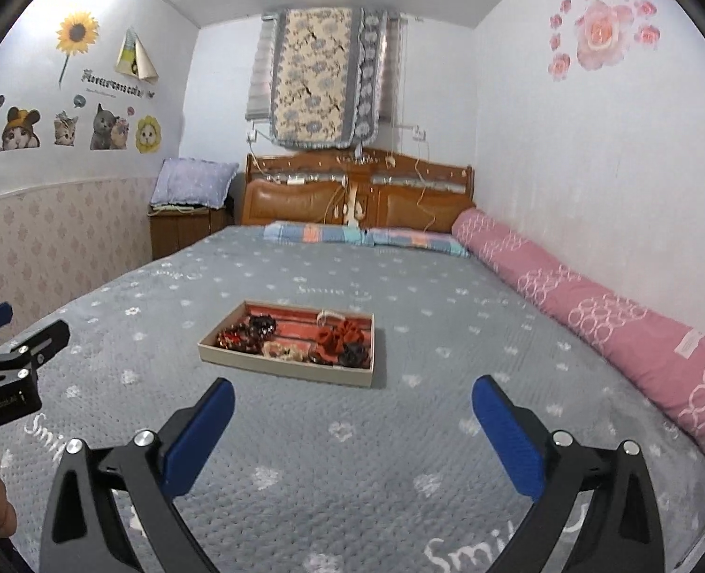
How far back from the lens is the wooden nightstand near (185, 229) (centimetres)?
183.2cm
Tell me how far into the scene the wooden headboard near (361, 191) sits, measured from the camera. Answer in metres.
2.040m
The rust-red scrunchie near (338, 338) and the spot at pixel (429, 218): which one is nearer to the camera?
the rust-red scrunchie near (338, 338)
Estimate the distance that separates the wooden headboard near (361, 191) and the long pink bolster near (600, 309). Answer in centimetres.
174.1cm
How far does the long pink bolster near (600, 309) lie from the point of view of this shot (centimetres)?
61.9cm
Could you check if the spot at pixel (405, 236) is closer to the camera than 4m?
yes
